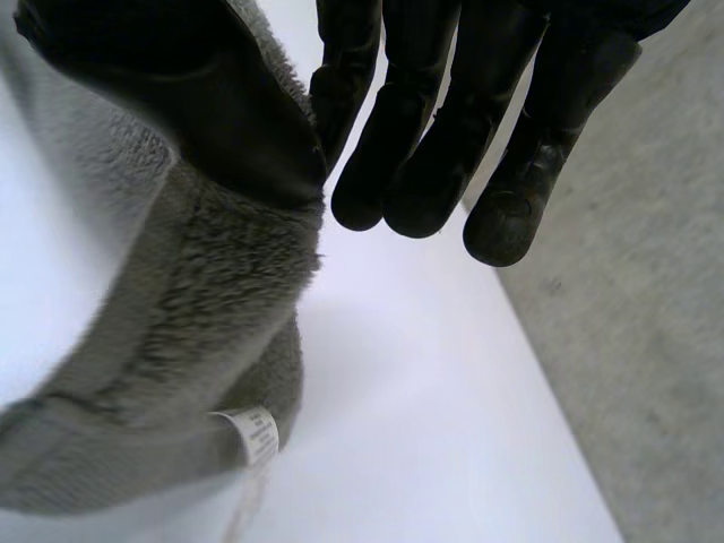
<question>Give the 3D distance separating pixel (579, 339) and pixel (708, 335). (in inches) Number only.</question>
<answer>6</answer>
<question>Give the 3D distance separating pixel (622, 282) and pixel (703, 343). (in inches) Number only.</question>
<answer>4</answer>
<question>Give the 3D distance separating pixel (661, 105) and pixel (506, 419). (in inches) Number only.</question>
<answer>17</answer>
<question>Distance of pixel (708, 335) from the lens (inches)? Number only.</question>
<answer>21</answer>
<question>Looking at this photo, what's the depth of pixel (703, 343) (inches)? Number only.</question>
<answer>21</answer>
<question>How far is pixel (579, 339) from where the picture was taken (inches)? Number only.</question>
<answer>24</answer>
